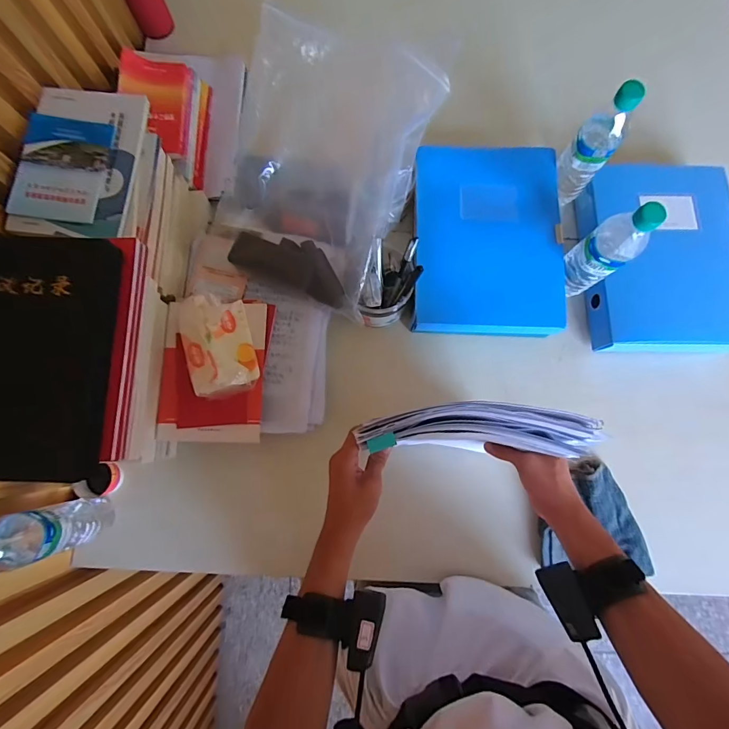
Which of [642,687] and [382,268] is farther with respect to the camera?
[382,268]

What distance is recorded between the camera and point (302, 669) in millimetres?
362

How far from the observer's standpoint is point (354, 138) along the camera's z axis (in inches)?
25.22

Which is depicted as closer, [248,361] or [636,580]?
[636,580]

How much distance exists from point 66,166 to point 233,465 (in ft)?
1.542

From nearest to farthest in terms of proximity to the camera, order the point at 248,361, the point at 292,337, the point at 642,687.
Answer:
the point at 642,687 → the point at 248,361 → the point at 292,337

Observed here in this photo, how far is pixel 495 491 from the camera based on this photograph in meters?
0.621

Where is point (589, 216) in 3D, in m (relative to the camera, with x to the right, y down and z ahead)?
(0.392, -0.258, 0.680)

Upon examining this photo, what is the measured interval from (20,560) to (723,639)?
1.977m

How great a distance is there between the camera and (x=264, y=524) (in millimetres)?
658

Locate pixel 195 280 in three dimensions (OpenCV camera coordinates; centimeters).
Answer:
(-27.4, -13.6, 62.9)

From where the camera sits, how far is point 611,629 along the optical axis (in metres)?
0.382

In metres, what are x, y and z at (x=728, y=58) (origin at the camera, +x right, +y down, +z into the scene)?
(0.741, -0.624, 0.798)

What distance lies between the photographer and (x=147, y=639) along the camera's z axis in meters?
0.815

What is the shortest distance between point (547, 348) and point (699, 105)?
0.638m

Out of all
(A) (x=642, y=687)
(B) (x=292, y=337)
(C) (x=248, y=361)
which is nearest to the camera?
(A) (x=642, y=687)

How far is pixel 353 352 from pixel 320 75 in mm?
431

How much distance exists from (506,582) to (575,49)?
1.078 m

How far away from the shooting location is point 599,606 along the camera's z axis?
382 millimetres

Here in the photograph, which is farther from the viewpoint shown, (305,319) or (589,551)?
(305,319)

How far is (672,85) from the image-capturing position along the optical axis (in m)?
0.839

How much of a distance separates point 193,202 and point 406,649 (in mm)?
738

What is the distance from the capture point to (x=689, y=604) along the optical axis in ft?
4.348
